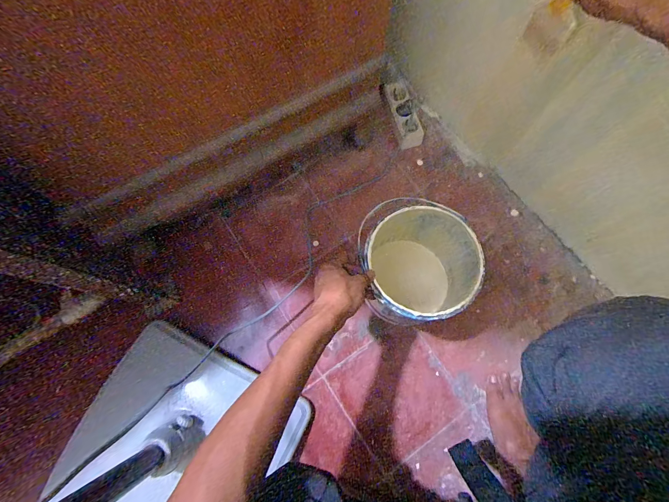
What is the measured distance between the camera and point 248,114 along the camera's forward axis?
60.5cm

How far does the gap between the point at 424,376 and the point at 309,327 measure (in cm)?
34.1

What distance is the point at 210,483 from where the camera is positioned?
9.92 inches

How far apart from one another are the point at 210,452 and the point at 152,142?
41.2 cm

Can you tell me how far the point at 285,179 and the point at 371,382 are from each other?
1.395ft

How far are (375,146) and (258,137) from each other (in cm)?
25.0

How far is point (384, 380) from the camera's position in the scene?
59.7 centimetres

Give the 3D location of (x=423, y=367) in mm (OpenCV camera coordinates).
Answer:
(164, 217, 600)

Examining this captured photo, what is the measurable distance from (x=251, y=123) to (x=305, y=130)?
4.47 inches

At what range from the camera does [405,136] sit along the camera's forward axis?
2.323 ft

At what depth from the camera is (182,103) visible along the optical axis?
509mm

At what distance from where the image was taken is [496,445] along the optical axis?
543 millimetres

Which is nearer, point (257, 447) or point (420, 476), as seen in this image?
point (257, 447)

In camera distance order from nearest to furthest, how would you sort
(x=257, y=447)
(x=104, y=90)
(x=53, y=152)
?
(x=257, y=447) < (x=53, y=152) < (x=104, y=90)

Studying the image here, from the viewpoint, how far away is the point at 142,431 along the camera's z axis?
0.452 metres

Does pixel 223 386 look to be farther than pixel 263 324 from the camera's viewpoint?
No

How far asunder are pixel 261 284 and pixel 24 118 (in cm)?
40.4

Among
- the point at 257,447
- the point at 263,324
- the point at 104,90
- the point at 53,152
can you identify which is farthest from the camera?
the point at 263,324

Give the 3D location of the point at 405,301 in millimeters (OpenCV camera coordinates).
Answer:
(140, 100, 635)

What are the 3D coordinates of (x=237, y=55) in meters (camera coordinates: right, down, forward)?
(-0.170, -0.342, 0.564)

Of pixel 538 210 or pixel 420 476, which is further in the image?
pixel 538 210

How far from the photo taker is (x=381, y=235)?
631 mm

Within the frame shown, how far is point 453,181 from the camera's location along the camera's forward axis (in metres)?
0.698
